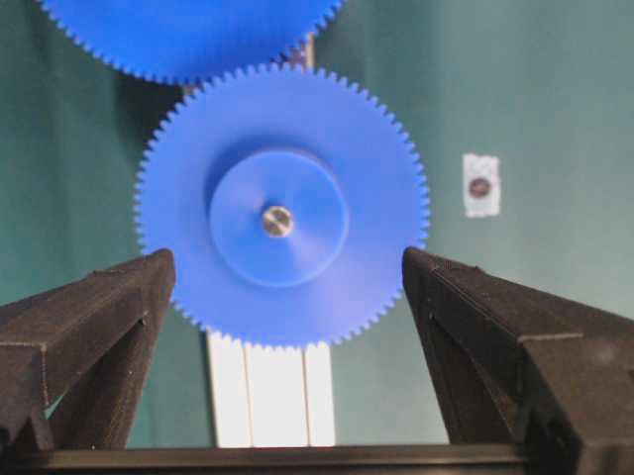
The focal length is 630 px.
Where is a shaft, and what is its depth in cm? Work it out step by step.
Position in the image: (276, 219)
Opposite edges: (277, 206), (277, 237)
Span in pixels = 237 - 206 = 31 px
True span ≈ 1.2 cm
Depth = focal length * true span / span in pixels = 630 * 1.2 / 31 = 24.4 cm
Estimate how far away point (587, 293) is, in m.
0.338
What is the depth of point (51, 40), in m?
0.322
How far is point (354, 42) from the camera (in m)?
0.315
